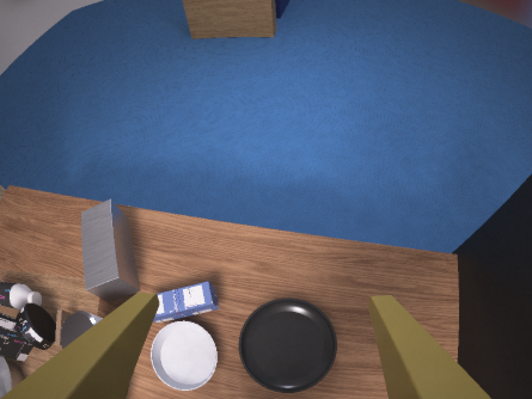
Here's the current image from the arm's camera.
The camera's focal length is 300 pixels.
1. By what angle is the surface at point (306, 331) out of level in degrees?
0 degrees
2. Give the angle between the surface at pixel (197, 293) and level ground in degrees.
0 degrees
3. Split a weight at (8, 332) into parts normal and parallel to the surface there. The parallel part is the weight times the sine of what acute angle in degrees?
90 degrees
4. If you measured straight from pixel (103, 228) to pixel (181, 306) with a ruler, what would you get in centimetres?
18.9 cm
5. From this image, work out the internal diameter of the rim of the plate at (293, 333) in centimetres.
13.3 cm
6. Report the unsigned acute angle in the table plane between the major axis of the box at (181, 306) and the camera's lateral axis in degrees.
14 degrees
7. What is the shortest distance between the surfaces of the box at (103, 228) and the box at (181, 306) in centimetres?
3.5 cm
